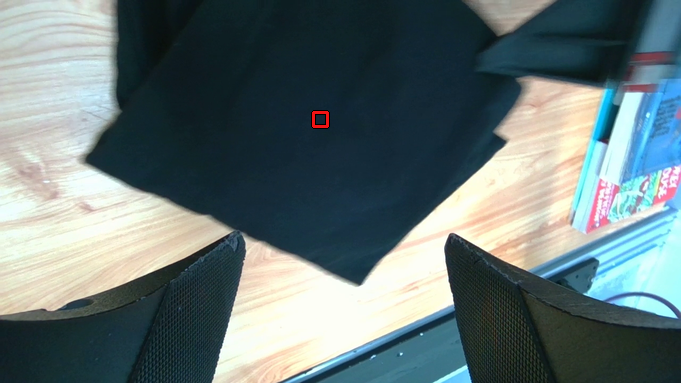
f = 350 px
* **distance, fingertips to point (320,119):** 124mm
